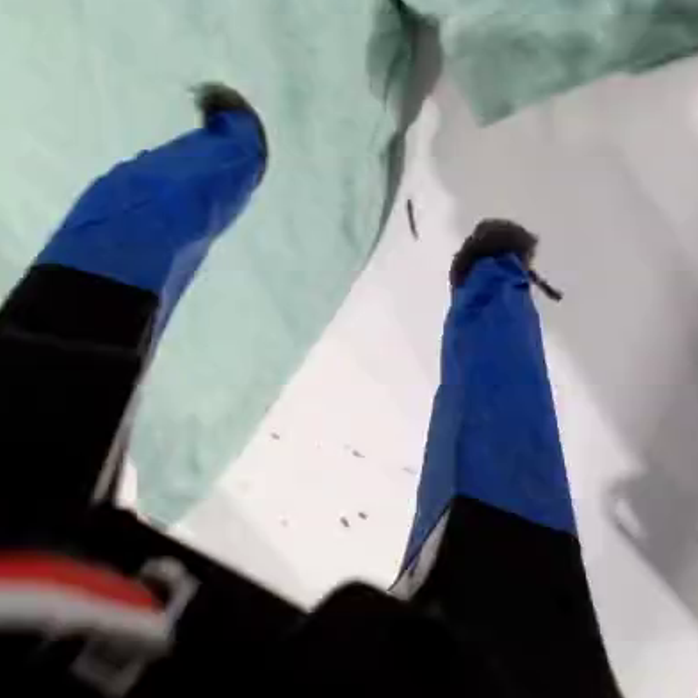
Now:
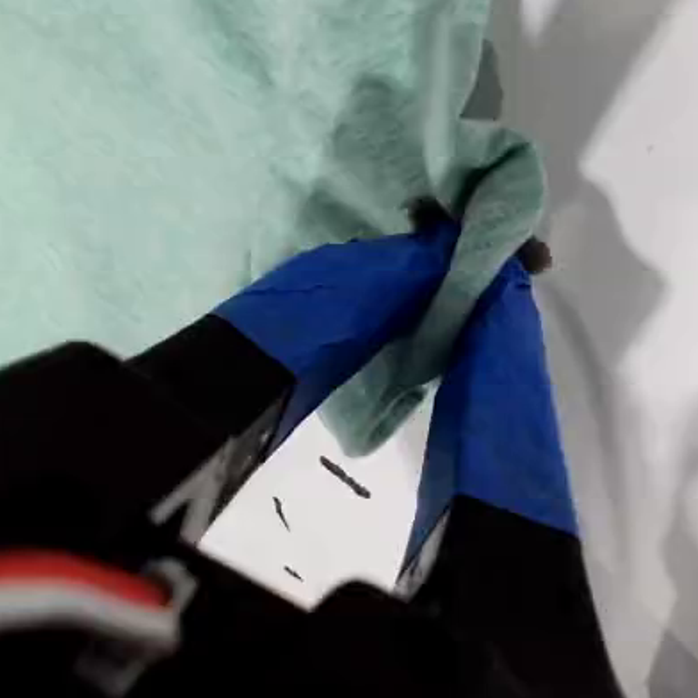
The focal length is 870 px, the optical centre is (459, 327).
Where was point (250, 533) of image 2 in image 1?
[391, 336]
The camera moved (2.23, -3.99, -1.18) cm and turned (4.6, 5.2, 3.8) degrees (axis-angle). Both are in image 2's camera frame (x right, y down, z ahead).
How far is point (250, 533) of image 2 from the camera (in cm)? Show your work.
In image 1: (391, 336)
Lens distortion: small
Without the rotation = (391, 336) rotated by (-4.6, -5.2, -3.8) degrees = (313, 414)
Disparity in y = 414 - 533 = -119 px
Pixels from centre = 414 - 327 = 87 px
Depth = (focal length × move down - pixels from centre × move ahead) / disparity = (870 × (-3.99) - 87 × (-1.18)) / (-119) = (-3471.3 - (-102.66)) / (-119) = -3368.64 / (-119) = 28.3 cm
